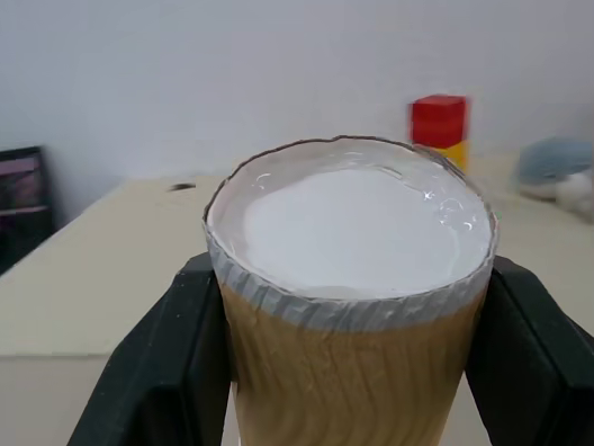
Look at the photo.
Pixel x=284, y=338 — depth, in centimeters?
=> 6.6 centimeters
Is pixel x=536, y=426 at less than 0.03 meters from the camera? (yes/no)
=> no
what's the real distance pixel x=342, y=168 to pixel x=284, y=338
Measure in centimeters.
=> 4.3 centimeters
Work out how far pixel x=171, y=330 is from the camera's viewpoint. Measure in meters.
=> 0.067 meters
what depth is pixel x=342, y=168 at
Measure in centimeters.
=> 9.6 centimeters
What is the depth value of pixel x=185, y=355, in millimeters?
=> 62 millimeters
